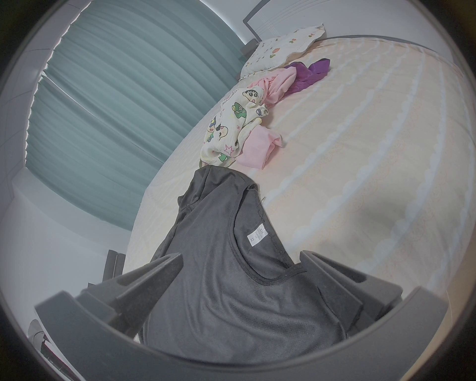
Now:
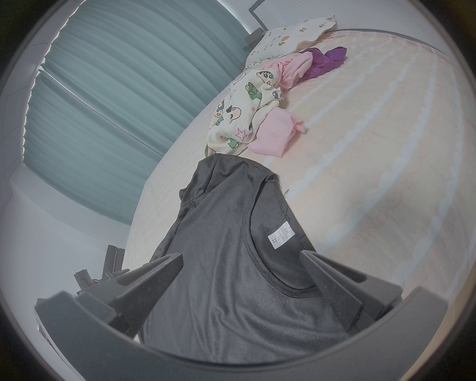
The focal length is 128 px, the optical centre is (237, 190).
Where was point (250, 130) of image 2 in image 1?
[236, 146]
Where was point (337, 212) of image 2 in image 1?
[302, 215]
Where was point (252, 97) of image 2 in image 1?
[238, 116]
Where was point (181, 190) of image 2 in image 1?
[179, 197]
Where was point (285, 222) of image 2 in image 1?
[261, 224]
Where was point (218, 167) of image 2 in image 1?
[210, 177]
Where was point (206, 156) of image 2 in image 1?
[200, 167]
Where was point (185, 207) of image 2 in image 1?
[182, 211]
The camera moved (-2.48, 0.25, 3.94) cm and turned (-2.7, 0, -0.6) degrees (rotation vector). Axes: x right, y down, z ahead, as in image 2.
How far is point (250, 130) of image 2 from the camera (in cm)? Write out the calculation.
Same point in image 1: (236, 146)
Lens distortion: small
With the camera's turn undone = (236, 146) rotated by (2.7, 0, 0.6) degrees = (236, 139)
Parallax in x = 236 − 250 = -14 px
Pixels from centre = 236 − 237 = -1 px
Depth = (focal length × move right − pixels from centre × move ahead) / parallax = (128 × (-2.48) − (-1) × 3.94) / (-14) = (-317.44 − (-3.94)) / (-14) = -313.5 / (-14) = 22.4 cm
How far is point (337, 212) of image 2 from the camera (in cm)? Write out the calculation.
Same point in image 1: (302, 215)
Lens distortion: too large to triangulate
Estimated depth ≈ 11.8 cm
